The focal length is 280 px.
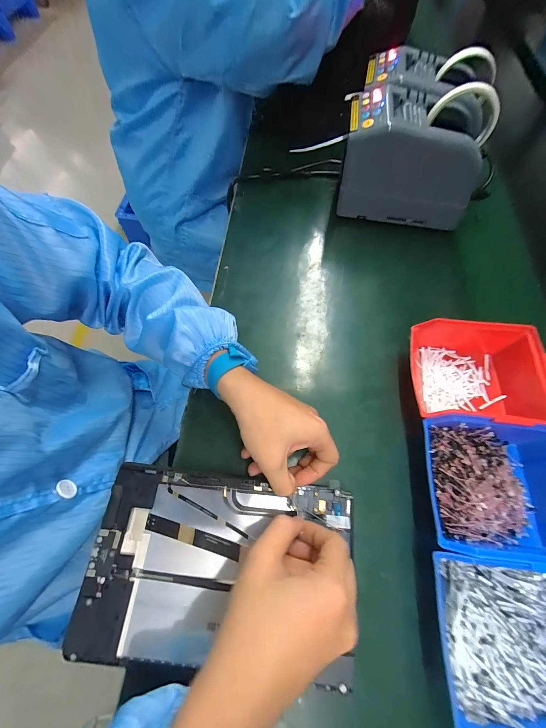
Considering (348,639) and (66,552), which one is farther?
(66,552)

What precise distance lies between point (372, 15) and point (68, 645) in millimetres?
886

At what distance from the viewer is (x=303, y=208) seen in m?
0.483

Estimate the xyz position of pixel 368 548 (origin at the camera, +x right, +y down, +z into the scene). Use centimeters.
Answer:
(9.9, 19.3, 29.0)

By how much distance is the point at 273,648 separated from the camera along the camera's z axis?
16.9cm

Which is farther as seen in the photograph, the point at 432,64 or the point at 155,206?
the point at 155,206

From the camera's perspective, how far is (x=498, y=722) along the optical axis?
0.215m

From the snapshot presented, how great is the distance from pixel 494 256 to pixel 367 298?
0.213 m

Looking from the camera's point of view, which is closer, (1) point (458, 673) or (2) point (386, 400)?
(1) point (458, 673)

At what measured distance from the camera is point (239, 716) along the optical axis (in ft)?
0.512

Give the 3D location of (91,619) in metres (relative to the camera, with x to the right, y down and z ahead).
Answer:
(-0.154, 0.217, 0.236)

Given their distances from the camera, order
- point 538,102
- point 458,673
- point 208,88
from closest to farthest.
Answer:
1. point 458,673
2. point 208,88
3. point 538,102

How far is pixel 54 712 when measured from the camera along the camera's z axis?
40.4 centimetres

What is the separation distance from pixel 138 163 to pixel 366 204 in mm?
540

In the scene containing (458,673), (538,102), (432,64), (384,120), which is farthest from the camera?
(538,102)

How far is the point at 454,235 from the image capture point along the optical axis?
17.64 inches

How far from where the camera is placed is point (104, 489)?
317mm

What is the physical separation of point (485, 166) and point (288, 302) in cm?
46.0

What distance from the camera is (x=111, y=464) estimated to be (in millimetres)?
335

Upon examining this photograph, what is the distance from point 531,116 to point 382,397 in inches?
58.92

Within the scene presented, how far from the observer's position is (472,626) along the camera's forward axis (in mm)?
246

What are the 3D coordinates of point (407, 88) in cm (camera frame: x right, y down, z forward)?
(18.0, -36.8, 37.0)

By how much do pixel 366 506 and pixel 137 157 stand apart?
2.647 ft
